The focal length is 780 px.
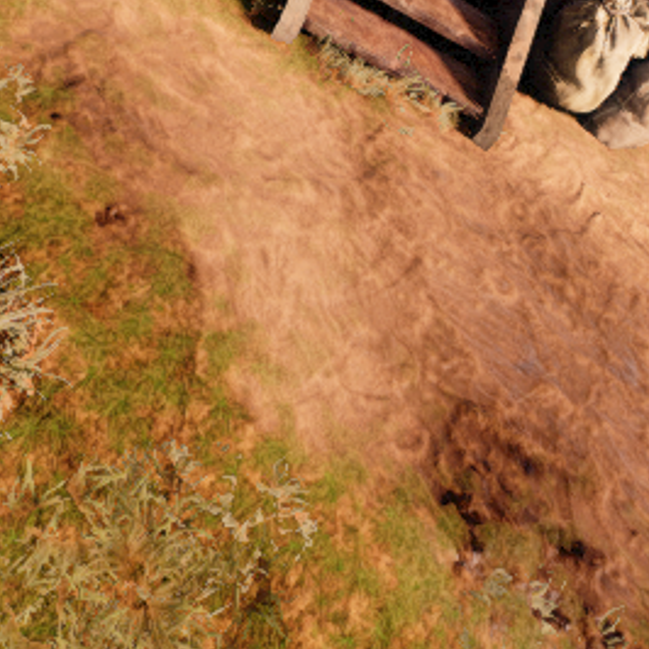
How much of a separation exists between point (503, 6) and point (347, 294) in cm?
229

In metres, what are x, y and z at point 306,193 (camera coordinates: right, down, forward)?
(-0.07, -0.53, 3.08)

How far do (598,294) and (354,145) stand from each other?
4.71ft

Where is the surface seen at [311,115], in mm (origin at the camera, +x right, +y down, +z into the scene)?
(-62, -945, 3411)

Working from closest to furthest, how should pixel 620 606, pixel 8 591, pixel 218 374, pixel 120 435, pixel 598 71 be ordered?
pixel 8 591 < pixel 120 435 < pixel 218 374 < pixel 620 606 < pixel 598 71

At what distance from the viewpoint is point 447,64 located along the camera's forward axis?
13.2ft

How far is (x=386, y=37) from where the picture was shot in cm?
386

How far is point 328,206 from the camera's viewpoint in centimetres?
312

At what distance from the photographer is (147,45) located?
118 inches

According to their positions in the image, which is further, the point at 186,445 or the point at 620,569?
the point at 620,569

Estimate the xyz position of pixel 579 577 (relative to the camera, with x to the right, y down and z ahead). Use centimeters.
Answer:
(92, 89, 293)

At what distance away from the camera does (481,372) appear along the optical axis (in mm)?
3150

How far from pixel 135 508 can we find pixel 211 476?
31 cm

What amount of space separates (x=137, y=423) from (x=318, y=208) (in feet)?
3.88

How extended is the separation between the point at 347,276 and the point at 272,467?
33.1 inches

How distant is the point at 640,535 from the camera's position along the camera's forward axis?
124 inches

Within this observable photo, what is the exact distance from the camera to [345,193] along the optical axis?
320 centimetres

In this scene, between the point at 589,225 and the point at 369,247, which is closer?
the point at 369,247

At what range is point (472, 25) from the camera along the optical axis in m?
4.05

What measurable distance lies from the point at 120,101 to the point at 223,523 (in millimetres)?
1539

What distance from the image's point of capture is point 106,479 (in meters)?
2.26

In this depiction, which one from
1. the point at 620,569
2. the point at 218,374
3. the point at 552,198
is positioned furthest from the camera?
the point at 552,198
